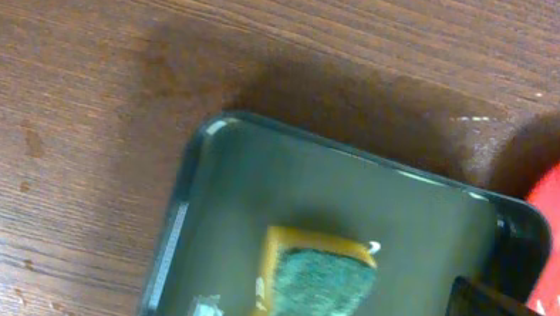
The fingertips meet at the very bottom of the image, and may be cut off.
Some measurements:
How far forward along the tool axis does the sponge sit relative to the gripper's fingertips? About 4.5in, forward only.
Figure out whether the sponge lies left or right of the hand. Should be right.
